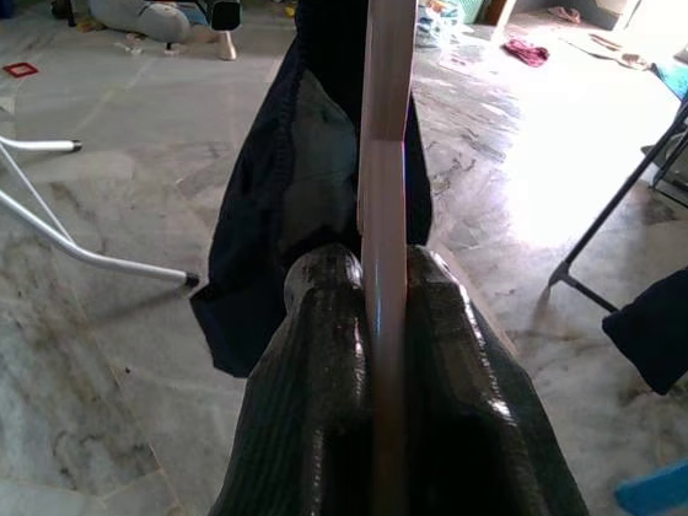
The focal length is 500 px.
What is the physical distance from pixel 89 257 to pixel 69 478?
0.359 metres

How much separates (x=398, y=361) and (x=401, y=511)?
0.061ft

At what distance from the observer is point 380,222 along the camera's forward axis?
0.075 metres

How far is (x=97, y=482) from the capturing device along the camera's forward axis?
2.430ft

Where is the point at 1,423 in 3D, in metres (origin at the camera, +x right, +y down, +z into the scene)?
(-0.540, 0.261, 0.774)

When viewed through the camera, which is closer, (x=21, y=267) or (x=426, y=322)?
(x=426, y=322)

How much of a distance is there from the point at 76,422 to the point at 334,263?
0.878 meters

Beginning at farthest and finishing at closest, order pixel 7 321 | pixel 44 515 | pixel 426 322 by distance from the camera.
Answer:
pixel 7 321, pixel 44 515, pixel 426 322

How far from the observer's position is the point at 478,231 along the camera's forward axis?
132.2 cm

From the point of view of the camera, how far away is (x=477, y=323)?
0.065m

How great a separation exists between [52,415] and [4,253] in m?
0.395

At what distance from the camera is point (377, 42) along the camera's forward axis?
2.92 inches

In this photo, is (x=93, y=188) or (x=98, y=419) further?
(x=93, y=188)

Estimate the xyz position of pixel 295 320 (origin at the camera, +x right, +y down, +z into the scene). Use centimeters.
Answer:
(-0.7, 0.8, 6.7)

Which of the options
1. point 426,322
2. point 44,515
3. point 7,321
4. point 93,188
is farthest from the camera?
point 93,188

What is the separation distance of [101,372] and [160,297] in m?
0.182

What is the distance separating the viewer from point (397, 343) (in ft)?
0.222

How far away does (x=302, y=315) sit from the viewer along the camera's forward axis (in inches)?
2.61

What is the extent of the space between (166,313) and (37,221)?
0.292 metres

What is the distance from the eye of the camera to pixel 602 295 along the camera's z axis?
48.54 inches

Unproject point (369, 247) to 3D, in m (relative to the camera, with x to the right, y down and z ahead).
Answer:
(0.004, -0.002, 0.074)

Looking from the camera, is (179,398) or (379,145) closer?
(379,145)

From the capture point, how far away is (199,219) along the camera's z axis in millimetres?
1152
